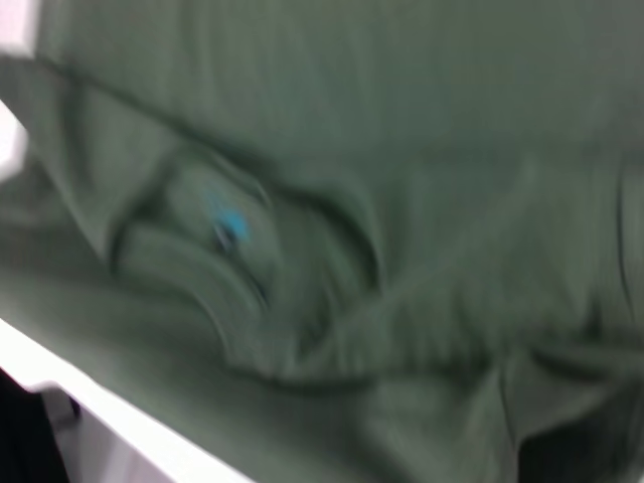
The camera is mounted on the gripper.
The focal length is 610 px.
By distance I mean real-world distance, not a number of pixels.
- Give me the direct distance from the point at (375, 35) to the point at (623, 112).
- It comes to 4.9 inches.
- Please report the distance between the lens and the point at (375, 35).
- Its depth is about 12.0 inches.
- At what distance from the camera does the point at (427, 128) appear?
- I'd estimate 11.3 inches.
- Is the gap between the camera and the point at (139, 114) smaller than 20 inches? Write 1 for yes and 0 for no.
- 1
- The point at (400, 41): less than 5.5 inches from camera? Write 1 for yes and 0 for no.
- 0
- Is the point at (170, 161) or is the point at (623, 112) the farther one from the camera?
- It's the point at (170, 161).
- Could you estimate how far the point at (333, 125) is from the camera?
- I'd say 12.7 inches.
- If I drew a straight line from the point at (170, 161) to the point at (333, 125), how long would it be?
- About 5.0 inches apart.
